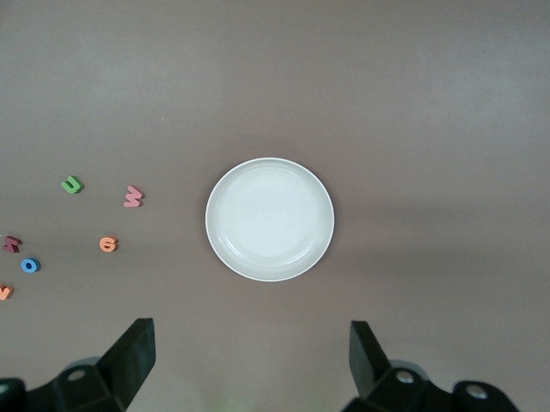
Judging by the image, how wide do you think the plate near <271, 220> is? I'd estimate 199 mm.
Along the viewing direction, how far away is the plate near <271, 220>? About 533 mm from the camera.
